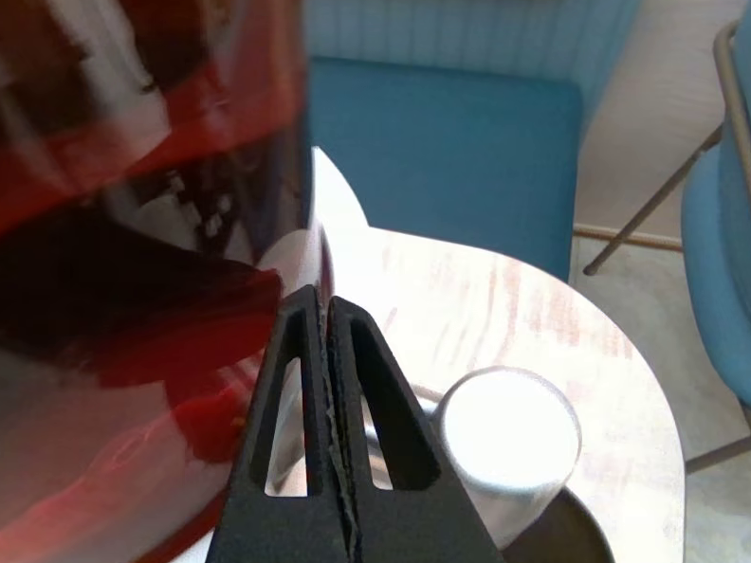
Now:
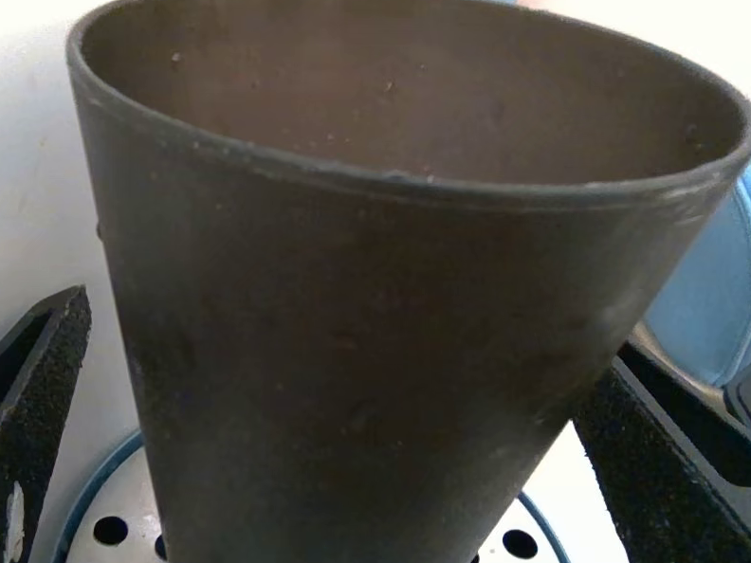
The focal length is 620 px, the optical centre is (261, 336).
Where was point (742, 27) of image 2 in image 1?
out of view
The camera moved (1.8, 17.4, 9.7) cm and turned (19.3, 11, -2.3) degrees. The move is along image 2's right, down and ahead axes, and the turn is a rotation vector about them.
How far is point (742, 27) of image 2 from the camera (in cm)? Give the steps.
In image 1: out of view, so can't triangulate
Depth by eye ≈ 86.5 cm
